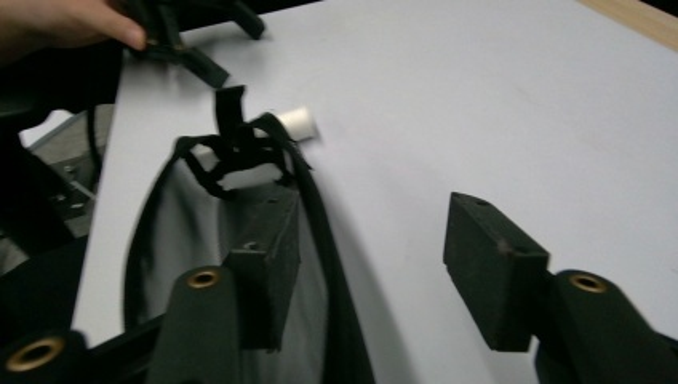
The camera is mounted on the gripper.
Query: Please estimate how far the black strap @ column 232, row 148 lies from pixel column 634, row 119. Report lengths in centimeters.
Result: 29.3
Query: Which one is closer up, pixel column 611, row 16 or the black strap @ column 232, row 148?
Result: black strap @ column 232, row 148
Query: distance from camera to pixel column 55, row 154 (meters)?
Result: 1.250
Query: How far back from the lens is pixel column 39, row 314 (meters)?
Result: 0.308
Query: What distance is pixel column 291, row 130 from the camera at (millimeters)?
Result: 267
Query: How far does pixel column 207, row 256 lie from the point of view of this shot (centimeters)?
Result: 21.5
